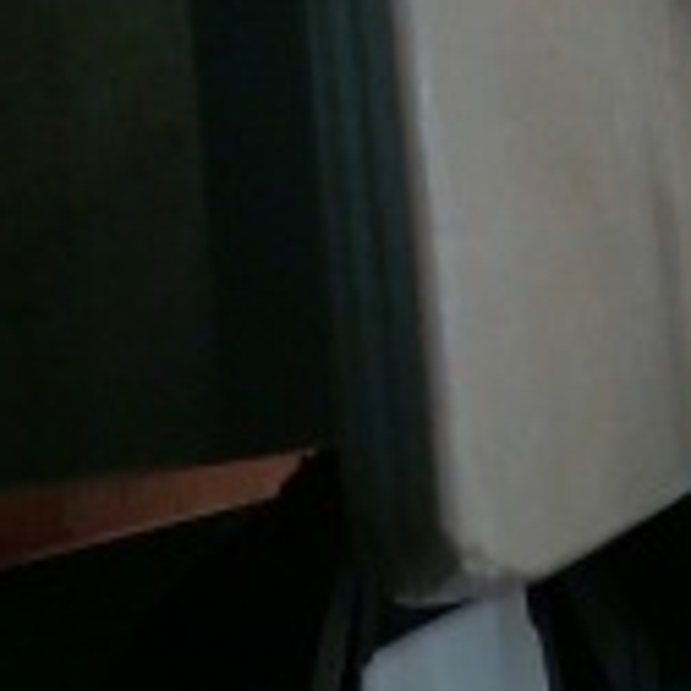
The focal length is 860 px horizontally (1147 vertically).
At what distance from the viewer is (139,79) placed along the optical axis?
80 millimetres

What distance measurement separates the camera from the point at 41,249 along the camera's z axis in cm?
8.9

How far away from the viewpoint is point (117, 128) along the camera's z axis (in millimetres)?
82

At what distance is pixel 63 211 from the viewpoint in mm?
87

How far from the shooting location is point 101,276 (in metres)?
0.084

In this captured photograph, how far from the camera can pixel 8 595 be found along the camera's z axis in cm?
14.4

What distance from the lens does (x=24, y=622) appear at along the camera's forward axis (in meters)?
0.146
